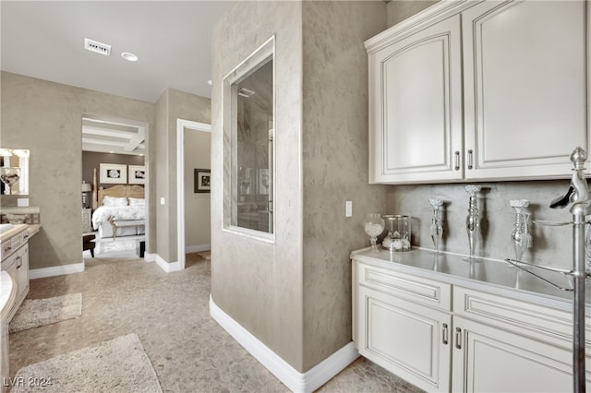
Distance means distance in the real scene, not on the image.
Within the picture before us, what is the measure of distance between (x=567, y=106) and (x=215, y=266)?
2786 millimetres

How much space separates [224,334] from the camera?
2367 millimetres

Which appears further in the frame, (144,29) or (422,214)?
(144,29)

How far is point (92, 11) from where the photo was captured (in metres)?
2.45

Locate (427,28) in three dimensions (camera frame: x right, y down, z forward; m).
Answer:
(0.87, -1.11, 1.74)

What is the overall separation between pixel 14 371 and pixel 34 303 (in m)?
1.51

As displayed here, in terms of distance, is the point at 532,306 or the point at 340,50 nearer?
the point at 532,306

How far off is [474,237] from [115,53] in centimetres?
415

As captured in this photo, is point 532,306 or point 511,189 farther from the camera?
point 511,189

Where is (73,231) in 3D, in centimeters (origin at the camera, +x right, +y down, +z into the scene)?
(-349, 54, 412)

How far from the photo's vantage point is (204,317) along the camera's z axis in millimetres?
2678

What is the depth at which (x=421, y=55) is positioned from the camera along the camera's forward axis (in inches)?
69.8

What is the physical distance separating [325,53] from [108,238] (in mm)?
6894

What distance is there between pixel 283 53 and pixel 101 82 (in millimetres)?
3677

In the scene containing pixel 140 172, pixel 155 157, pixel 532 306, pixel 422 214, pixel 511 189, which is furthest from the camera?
pixel 140 172

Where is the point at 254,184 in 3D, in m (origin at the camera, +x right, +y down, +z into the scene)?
(-0.39, -0.11, 2.52)

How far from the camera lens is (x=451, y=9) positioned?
5.27ft

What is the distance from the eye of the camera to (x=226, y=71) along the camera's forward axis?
8.09 feet

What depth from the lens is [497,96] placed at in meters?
1.48

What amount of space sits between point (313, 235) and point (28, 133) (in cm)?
464

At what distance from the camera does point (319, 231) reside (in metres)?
1.73

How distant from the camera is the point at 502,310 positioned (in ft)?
4.17

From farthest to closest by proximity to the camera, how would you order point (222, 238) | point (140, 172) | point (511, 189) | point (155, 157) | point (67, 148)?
point (140, 172) → point (155, 157) → point (67, 148) → point (222, 238) → point (511, 189)
